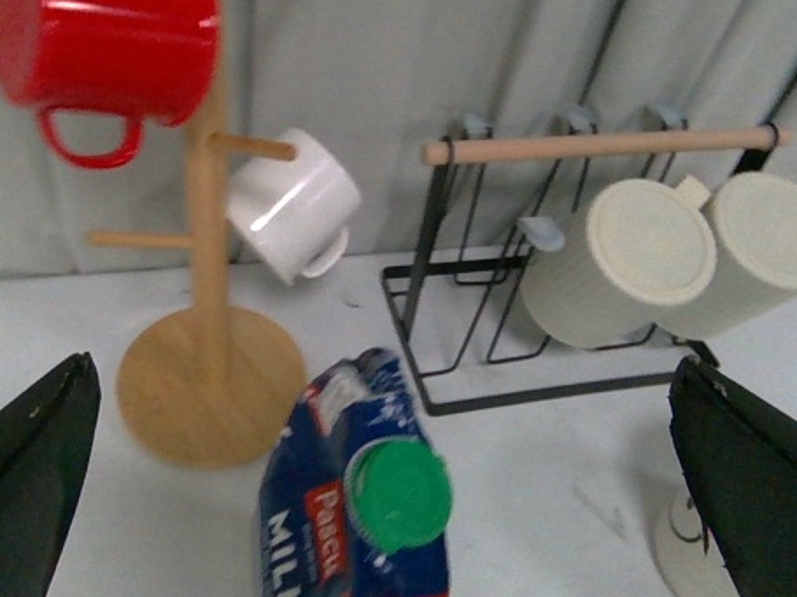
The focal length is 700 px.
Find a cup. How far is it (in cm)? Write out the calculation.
Position in the image: (291, 210)
Edges: (250, 248), (343, 167)
Span in pixels = sqrt((343 - 250)^2 + (248 - 167)^2) = 123 px
Physical span: about 6.8 cm
Depth = focal length * physical span / span in pixels = 700 * 6.8 / 123 = 38.7 cm
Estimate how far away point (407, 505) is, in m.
0.205
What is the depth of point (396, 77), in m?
0.430
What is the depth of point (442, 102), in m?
0.466
